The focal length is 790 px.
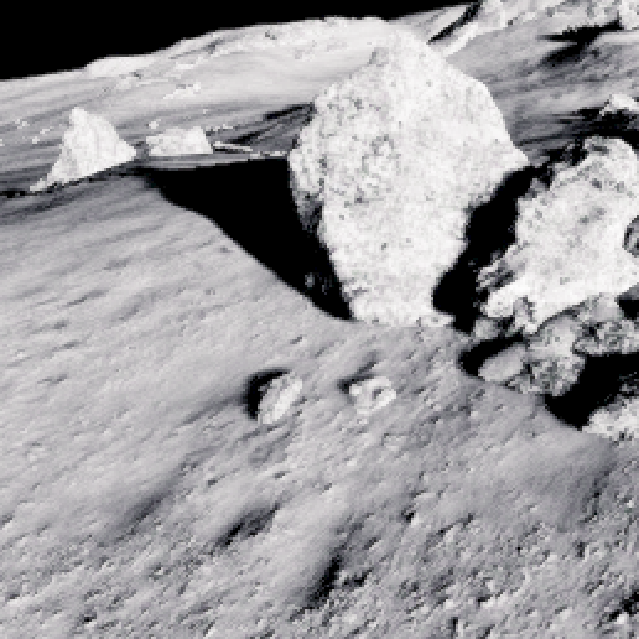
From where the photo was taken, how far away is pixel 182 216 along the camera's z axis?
14.3m

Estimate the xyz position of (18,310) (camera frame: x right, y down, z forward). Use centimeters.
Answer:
(-454, -24, 1237)

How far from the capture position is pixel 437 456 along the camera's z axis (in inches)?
300

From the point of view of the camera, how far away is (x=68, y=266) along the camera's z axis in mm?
13400

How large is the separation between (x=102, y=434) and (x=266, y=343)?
6.96 feet

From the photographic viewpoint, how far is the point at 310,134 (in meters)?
10.6

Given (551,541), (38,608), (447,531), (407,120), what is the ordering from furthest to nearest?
(407,120), (38,608), (447,531), (551,541)

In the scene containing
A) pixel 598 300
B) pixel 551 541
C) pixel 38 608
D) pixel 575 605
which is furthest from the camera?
pixel 598 300

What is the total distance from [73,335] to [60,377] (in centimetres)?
98

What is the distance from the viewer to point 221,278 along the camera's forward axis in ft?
38.8

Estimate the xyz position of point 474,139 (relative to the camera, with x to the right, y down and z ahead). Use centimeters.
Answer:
(211, -247, 1046)

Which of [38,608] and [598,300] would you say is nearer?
[38,608]

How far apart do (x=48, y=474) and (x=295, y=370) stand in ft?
9.28

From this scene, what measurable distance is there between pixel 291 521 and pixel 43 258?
27.5 ft

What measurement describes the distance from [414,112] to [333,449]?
4.74 m

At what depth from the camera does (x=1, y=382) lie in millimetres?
10772

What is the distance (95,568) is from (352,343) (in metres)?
3.56

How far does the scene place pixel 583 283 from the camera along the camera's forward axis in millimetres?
8612

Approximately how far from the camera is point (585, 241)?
8.73 m

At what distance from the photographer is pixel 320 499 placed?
7.67 m

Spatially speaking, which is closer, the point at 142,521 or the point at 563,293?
the point at 142,521

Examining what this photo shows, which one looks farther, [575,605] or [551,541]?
[551,541]

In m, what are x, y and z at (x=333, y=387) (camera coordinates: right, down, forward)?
(0.16, 0.66, 8.98)
